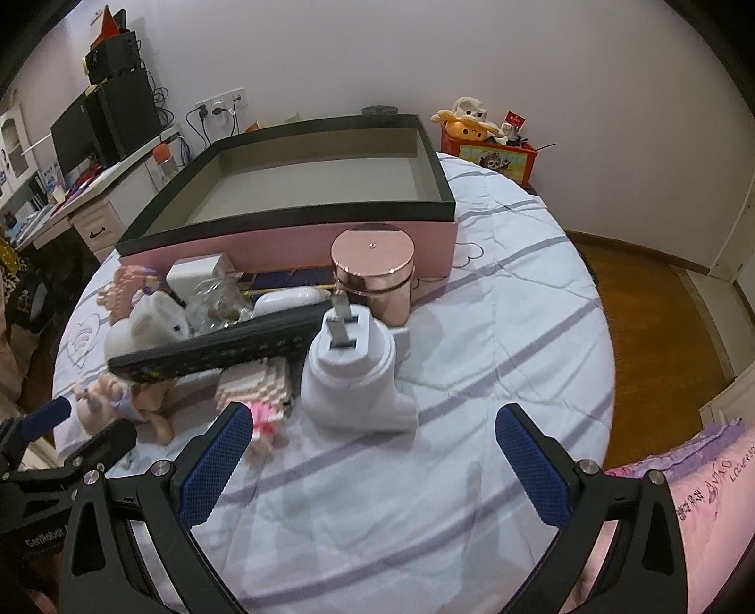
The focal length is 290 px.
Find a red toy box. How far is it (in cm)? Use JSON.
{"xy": [496, 156], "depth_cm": 80.1}
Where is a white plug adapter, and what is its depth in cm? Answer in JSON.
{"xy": [354, 373], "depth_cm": 11.4}
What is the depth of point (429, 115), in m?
0.898
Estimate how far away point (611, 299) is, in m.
1.069
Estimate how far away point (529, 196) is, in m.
0.264
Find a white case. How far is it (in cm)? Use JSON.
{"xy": [288, 300], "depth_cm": 15.7}
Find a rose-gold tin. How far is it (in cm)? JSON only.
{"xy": [373, 269], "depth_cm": 14.2}
